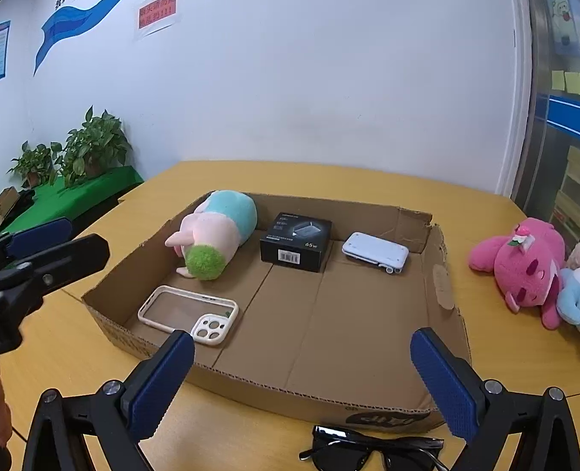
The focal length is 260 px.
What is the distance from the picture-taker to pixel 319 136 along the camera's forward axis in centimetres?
85.9

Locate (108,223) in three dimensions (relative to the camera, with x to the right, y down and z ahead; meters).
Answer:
(-0.509, -0.043, 0.605)

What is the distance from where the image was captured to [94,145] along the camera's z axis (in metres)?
0.904

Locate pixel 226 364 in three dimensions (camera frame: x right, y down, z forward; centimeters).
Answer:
(-7.7, 14.9, 27.4)

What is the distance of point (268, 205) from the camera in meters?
0.495

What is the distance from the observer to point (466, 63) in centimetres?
55.9

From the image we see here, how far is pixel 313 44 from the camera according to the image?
687mm

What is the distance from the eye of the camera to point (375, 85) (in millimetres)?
710

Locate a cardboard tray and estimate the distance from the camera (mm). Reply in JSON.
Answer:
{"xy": [437, 265], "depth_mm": 305}

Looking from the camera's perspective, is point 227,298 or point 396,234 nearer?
point 227,298

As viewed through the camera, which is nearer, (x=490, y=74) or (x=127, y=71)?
(x=490, y=74)

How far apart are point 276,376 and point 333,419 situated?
8.9 centimetres

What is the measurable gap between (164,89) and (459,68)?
1.110m

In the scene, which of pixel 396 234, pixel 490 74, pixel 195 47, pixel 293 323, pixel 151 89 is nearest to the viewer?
pixel 293 323

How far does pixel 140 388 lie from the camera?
0.063 m

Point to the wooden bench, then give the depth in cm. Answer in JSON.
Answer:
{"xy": [386, 188], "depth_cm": 71.7}

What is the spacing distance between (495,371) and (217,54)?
1141mm

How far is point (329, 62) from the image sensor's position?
709 millimetres

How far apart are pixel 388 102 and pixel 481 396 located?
86.8 centimetres
